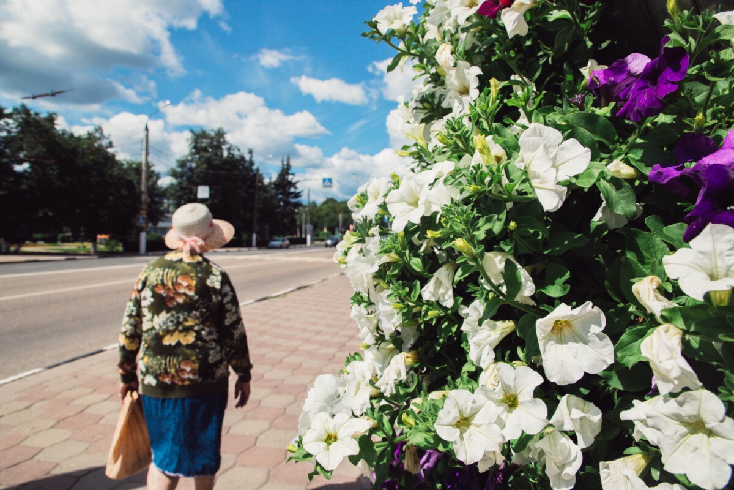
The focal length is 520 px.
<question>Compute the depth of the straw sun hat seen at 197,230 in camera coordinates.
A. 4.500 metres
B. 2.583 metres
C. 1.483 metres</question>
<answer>B. 2.583 metres</answer>
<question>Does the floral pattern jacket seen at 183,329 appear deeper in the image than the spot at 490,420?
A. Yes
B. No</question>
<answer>A. Yes</answer>
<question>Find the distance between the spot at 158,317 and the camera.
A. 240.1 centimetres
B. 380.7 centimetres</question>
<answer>A. 240.1 centimetres</answer>
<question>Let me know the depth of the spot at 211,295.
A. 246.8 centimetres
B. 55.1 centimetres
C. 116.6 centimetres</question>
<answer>A. 246.8 centimetres</answer>
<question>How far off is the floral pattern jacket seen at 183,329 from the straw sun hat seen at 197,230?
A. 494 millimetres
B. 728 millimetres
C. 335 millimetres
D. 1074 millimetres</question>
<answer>A. 494 millimetres</answer>
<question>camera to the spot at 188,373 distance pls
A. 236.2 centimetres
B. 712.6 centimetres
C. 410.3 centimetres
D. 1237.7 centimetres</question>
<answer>A. 236.2 centimetres</answer>
